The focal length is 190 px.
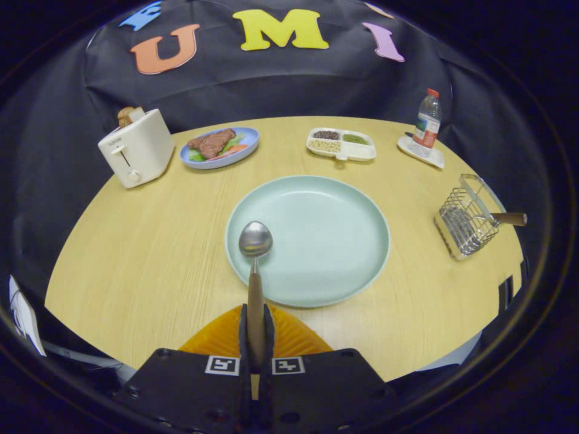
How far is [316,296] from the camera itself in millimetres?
193

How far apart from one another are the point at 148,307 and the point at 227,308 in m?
0.11

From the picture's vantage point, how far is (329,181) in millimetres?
304

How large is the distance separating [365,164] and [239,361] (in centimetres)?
43.6

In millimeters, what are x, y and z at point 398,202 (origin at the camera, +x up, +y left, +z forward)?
(30, -200, 310)

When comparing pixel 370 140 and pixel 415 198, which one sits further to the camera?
pixel 370 140

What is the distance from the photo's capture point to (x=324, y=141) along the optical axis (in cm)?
43.4

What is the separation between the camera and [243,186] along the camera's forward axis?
1.112 feet

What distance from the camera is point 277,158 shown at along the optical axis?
1.326ft

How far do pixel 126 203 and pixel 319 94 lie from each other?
84.0 cm

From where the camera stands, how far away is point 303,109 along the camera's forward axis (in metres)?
0.72

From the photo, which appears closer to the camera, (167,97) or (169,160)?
(169,160)

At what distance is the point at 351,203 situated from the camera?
28.8cm

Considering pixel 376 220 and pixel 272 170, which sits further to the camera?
pixel 272 170

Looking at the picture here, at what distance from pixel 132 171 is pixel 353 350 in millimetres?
482

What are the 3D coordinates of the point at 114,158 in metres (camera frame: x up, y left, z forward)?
(0.151, 0.359, 0.263)

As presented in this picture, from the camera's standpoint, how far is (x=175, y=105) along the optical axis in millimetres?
577

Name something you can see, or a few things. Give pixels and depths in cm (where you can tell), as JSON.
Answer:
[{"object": "wire cutlery holder", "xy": [464, 220]}, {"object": "spoon", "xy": [255, 265]}, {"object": "pale green plate", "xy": [329, 241], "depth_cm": 25.0}, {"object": "orange fan-shaped guard", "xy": [287, 337], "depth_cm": 8.9}, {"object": "wooden handle", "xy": [509, 219]}]
